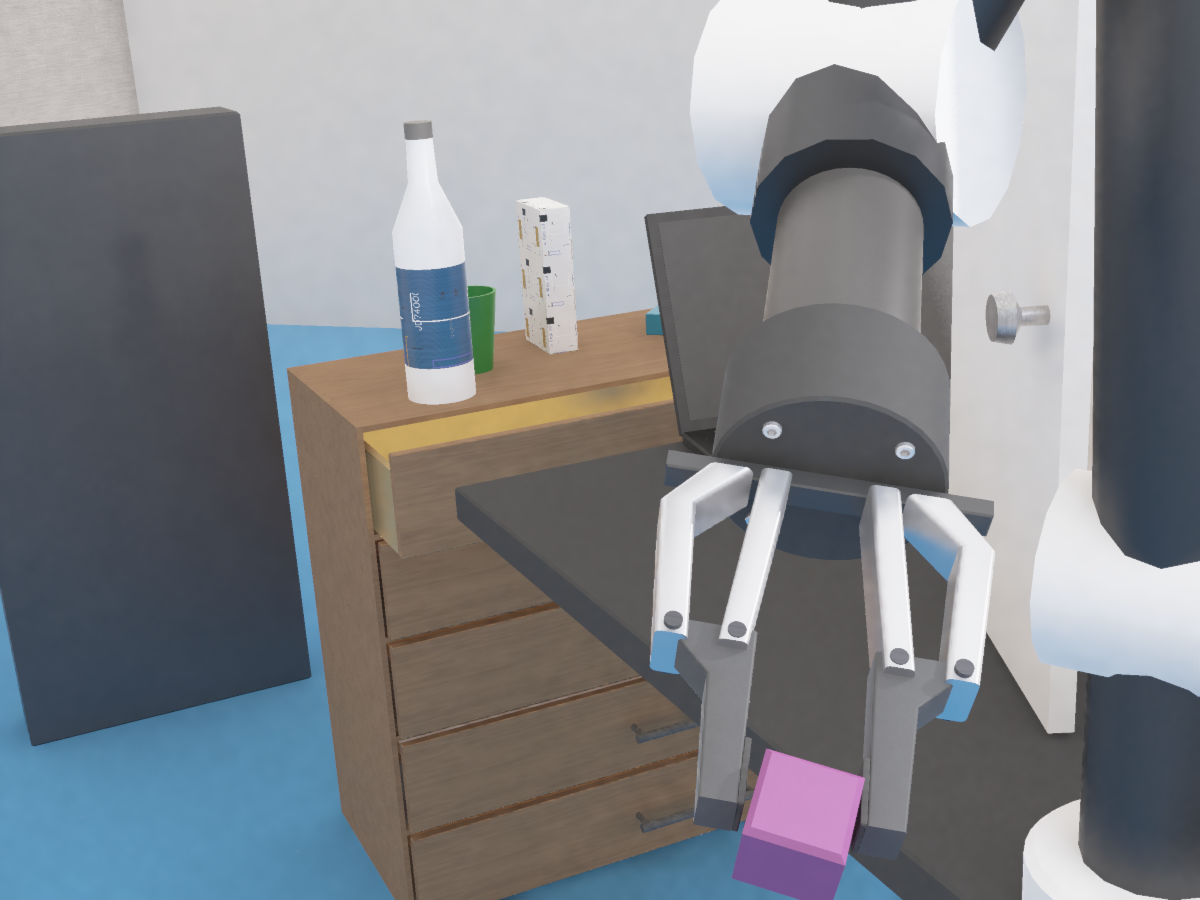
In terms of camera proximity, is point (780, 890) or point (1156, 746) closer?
point (780, 890)

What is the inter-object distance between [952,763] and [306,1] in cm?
411.9

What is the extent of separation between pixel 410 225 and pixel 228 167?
2.177 feet

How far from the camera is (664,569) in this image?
36.5cm

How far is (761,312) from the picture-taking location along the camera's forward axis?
4.364 ft

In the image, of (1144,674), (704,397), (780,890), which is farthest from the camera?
(704,397)

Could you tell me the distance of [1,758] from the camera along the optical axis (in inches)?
87.74

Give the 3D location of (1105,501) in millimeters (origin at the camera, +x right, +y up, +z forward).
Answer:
(192, -20, 574)

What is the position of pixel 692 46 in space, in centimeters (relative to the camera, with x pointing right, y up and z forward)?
(25.3, 110.4, 413.5)

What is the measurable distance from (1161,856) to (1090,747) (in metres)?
0.049

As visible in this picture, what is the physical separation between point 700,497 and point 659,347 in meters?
1.467

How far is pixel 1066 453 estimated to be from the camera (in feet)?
2.468

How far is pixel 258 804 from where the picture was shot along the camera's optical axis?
2066 millimetres

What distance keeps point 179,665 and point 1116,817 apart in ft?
6.301

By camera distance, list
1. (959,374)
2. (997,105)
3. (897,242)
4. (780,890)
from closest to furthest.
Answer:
(780,890) → (897,242) → (997,105) → (959,374)

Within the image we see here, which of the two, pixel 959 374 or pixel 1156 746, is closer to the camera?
pixel 1156 746

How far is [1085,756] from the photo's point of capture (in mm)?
627

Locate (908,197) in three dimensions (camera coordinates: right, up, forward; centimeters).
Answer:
(9.4, 7.7, 45.9)

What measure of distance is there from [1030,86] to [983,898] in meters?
0.398

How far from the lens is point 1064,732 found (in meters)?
0.801

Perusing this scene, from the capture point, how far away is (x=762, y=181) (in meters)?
0.471

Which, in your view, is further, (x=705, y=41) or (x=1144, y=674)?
(x=1144, y=674)

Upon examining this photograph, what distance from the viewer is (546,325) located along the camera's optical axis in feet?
6.005
